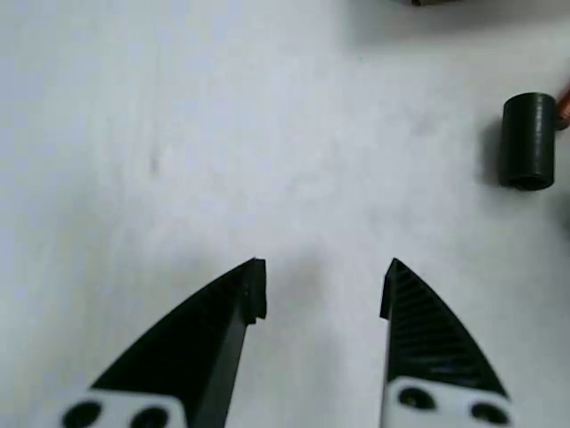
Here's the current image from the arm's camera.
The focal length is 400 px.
the short black cylindrical sleeve located at (527, 144) estimated length (inches): 1.4
the short black cylindrical sleeve located at (527, 144) depth value (inches): 5.8
